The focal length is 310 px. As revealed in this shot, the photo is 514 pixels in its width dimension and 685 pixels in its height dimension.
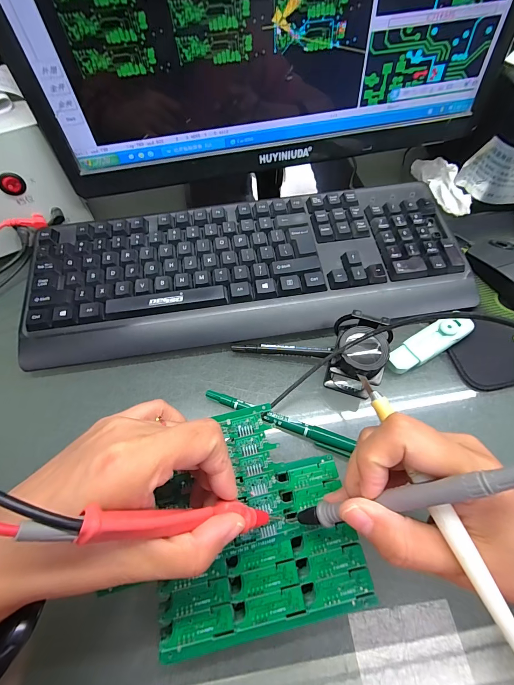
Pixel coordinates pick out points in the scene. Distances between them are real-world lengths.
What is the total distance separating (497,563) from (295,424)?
139mm

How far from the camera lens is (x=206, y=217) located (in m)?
0.33

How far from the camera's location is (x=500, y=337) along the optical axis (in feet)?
0.97

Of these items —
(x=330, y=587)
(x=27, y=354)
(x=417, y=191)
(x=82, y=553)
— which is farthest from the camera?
(x=417, y=191)

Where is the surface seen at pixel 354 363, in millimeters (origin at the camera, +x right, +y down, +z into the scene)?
(72, 15, 229)

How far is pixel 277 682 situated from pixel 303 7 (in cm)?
47.8

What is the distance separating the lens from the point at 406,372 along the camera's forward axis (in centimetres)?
27.7

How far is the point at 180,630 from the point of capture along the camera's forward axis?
0.18m

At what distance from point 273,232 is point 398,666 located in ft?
1.13

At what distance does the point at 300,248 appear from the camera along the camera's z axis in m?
0.31

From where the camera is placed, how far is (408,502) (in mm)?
143

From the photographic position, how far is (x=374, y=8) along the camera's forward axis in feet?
0.83

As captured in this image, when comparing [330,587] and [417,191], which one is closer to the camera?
[330,587]

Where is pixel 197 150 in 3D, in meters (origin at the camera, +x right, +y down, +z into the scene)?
(-0.060, -0.193, 0.308)

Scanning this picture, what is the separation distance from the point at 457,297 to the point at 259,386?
0.21 meters

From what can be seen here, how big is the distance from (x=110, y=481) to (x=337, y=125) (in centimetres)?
36.4

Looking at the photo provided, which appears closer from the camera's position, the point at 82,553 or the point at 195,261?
the point at 82,553

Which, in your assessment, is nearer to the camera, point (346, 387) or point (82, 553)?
point (82, 553)

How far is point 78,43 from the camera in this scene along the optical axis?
0.776 ft

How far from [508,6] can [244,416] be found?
0.42m

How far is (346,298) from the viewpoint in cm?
29.8

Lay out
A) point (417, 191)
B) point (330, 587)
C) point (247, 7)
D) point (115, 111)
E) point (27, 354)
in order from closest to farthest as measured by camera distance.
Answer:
point (330, 587) → point (247, 7) → point (27, 354) → point (417, 191) → point (115, 111)

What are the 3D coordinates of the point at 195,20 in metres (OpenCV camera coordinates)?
(-0.048, -0.251, 0.239)
